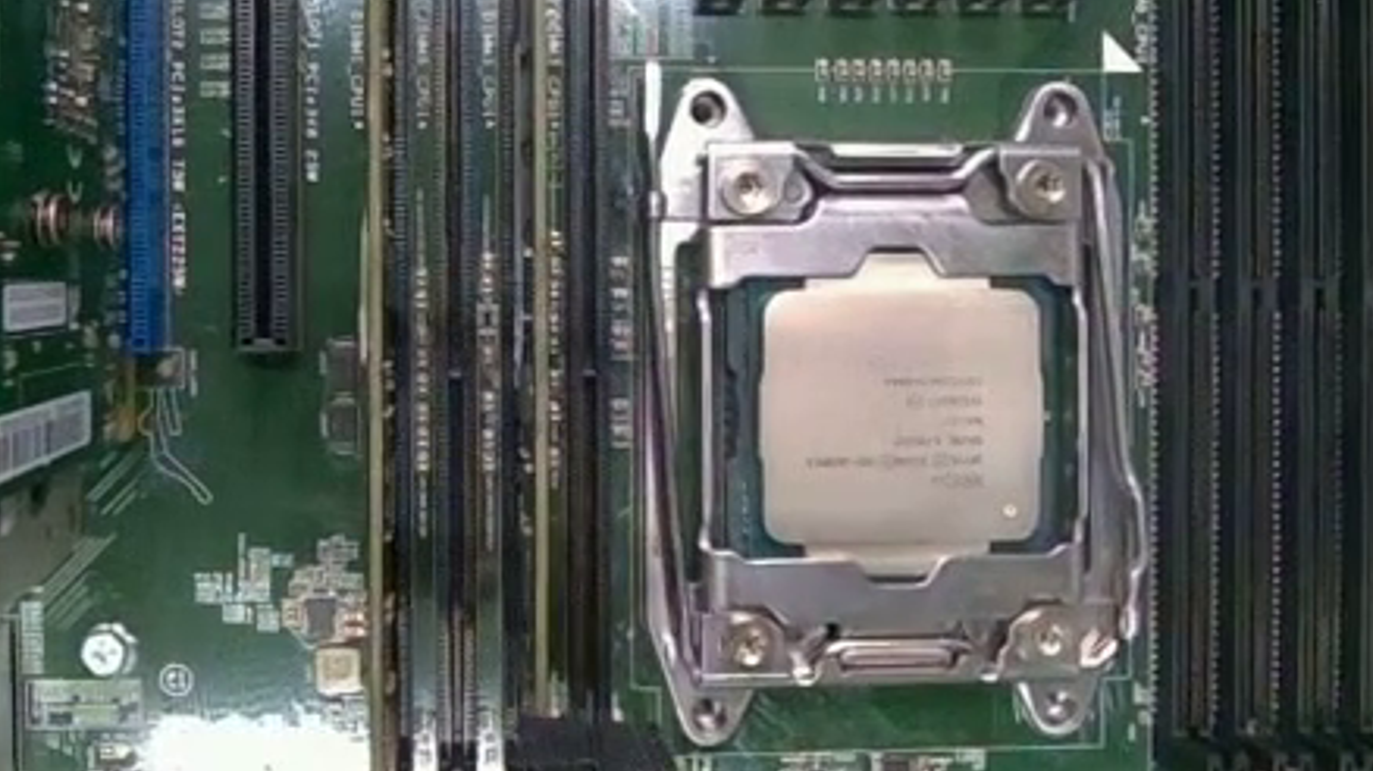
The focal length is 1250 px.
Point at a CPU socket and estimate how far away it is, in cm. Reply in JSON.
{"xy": [894, 499], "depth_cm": 18.8}
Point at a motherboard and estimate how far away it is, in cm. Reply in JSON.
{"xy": [343, 155], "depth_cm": 19.1}
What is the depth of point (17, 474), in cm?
13.6
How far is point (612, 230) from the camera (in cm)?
19.2
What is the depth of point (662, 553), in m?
0.191
